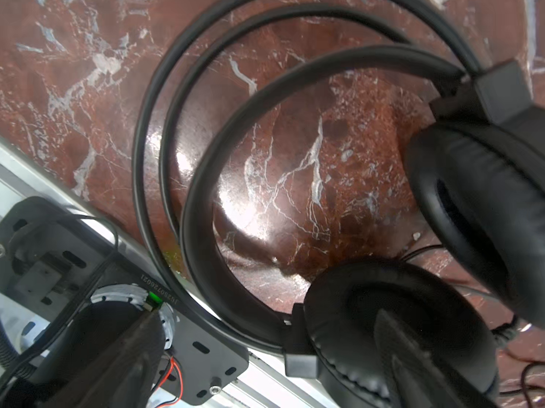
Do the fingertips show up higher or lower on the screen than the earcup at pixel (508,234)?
In the camera image, the fingertips appear lower than the earcup at pixel (508,234).
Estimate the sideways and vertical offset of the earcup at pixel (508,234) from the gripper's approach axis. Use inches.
Aligning the claw with the earcup at pixel (508,234) in the gripper's own frame takes 3.7 in to the right and 1.1 in up.
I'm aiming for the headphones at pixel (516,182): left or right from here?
Right, as far as I can tell.
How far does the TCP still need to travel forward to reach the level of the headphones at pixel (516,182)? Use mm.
22 mm.
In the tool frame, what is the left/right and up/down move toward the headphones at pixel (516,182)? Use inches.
Go 3.8 in to the right and 1.8 in up.
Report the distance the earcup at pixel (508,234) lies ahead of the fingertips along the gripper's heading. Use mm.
Still 15 mm.
